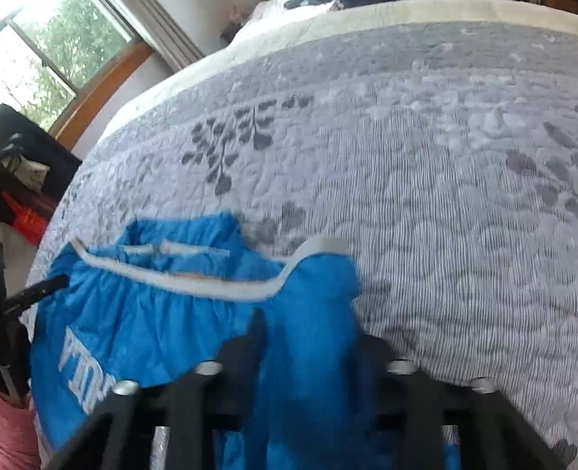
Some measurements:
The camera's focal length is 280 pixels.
How far off is the jacket at (142,310) from whoever took this picture? I need it in millimetres. No need to be exact.

Roughly 192mm from the viewpoint.

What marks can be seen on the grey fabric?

It has clusters of darker grey, petal-like or leaf-like patches.

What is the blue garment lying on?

It is lying on a grey bedspread.

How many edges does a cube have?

Twelve

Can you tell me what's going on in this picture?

A blue piece of clothing with white trim is spread on a grey patterned cover, with dark gripper parts in front of it and a window in the upper left corner.

